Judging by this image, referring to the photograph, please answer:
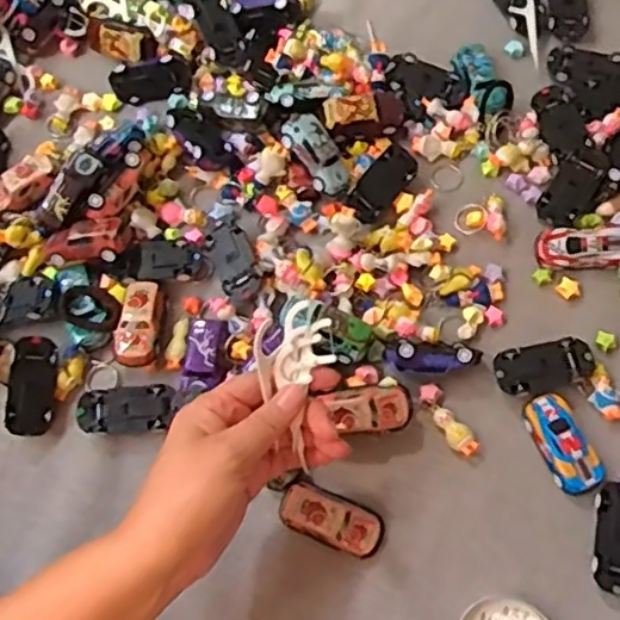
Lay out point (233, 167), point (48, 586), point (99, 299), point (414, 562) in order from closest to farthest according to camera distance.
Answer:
1. point (48, 586)
2. point (414, 562)
3. point (99, 299)
4. point (233, 167)

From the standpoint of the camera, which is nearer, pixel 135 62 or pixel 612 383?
pixel 612 383

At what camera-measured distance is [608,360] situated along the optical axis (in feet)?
1.616

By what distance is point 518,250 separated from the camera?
52.2 cm

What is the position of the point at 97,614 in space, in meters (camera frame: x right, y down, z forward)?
(-0.101, 0.145, 0.337)

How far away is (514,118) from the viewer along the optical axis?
55.8 centimetres

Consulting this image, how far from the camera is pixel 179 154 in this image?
0.553 metres

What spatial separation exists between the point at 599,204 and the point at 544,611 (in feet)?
0.934

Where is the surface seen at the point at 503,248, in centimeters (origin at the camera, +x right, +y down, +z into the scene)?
(14.3, -4.5, 52.4)

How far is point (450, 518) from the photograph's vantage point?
45.4 centimetres

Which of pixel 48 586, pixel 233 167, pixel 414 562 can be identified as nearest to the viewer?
pixel 48 586

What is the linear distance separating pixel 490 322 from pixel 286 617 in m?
0.237

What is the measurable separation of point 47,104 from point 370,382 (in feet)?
1.141

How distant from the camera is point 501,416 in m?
0.476

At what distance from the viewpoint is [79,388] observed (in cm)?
49.2

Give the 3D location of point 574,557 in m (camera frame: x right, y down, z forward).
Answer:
(0.162, 0.152, 0.436)

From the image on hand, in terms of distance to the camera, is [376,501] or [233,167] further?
[233,167]

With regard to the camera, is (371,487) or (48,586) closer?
(48,586)

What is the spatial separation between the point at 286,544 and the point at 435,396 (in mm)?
137

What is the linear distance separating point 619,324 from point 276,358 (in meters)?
0.264

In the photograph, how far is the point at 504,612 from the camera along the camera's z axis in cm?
43.3

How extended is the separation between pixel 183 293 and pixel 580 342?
0.278 m

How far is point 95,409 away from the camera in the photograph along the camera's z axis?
18.58 inches
